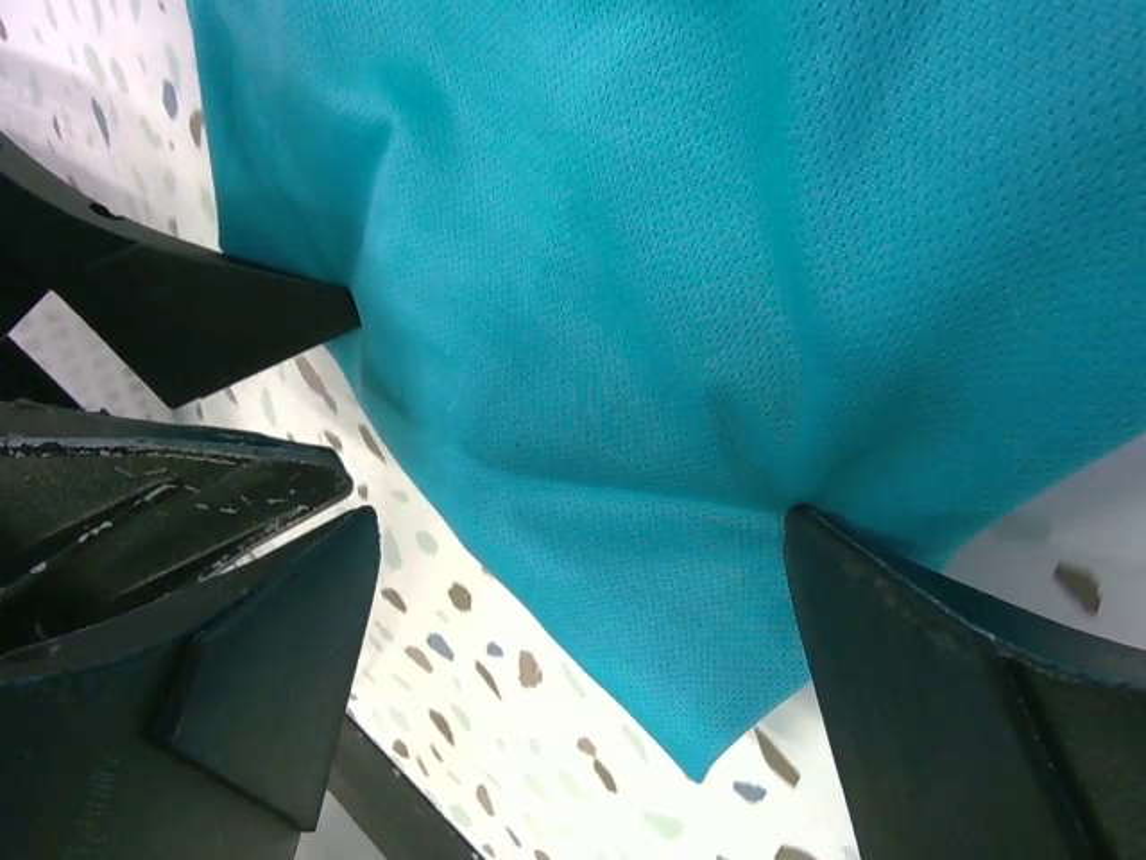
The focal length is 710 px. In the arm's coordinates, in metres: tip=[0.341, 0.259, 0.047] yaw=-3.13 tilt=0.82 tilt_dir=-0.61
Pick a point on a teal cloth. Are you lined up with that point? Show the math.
Teal cloth: pixel (693, 267)
Where the gripper would land if lowered vertically: (630, 495)
Offset right in the picture ≈ 0.013 m
Offset up in the picture ≈ 0.053 m
Picture right, in the arm's axes = (cos(yaw), sin(yaw)) = (cos(-3.13), sin(-3.13)) = (-1.000, -0.012)
Picture up, in the arm's axes = (-sin(yaw), cos(yaw)) = (0.012, -1.000)
Move = offset right × picture right + offset up × picture up = 0.013 × (-1.000, -0.012) + 0.053 × (0.012, -1.000) = (-0.012, -0.053) m
Goal = tip + move = (0.341, 0.259) + (-0.012, -0.053) = (0.329, 0.206) m
Length of the move = √((-0.012)² + (-0.053)²) = 0.054 m
Lined up (within 0.02 m)? 0.054 ≥ 0.02, so no
